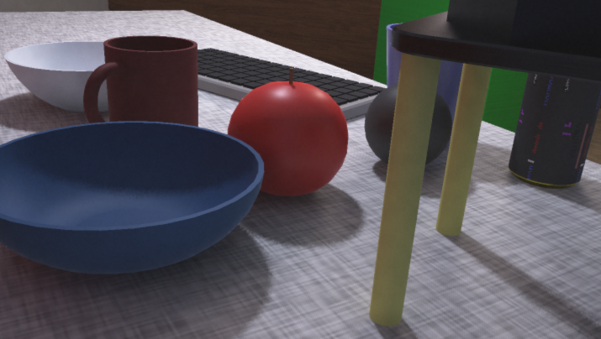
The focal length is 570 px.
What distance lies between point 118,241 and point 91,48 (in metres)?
0.430

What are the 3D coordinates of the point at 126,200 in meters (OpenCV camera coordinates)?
(-0.109, 0.019, 0.361)

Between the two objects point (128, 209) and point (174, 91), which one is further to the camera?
point (174, 91)

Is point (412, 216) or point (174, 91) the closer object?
point (412, 216)

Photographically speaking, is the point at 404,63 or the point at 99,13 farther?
the point at 99,13

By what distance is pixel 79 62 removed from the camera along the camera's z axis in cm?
61.0

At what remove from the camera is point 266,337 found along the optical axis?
9.91 inches

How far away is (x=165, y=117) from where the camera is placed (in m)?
0.448

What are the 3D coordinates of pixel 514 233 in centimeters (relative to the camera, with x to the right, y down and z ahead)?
(13.4, 4.0, 35.9)

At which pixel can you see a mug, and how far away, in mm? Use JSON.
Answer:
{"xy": [146, 80], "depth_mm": 434}

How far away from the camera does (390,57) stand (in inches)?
19.11

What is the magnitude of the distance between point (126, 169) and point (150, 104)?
8.4 cm

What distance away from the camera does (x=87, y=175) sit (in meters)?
0.362

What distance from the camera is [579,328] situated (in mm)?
271

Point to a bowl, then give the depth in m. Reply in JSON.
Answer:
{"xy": [113, 194], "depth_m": 0.362}

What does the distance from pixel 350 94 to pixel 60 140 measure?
0.317m

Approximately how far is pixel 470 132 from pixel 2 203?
26.0cm

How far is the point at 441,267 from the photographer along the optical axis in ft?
1.038

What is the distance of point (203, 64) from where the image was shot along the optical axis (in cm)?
68.9
